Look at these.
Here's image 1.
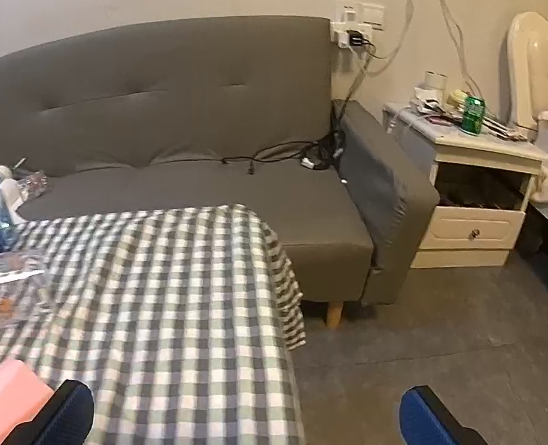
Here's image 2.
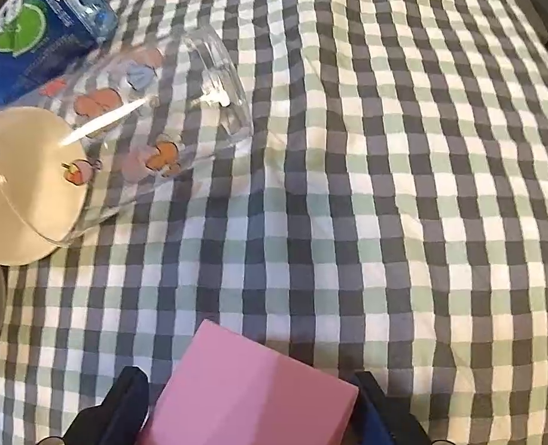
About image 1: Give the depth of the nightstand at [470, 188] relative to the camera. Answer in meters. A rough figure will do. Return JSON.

{"result_m": 1.20}

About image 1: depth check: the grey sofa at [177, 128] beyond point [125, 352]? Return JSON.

{"result": true}

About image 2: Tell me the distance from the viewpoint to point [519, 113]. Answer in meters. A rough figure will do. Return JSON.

{"result_m": 0.16}

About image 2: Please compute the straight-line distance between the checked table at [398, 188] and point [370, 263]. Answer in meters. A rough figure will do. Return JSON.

{"result_m": 0.04}

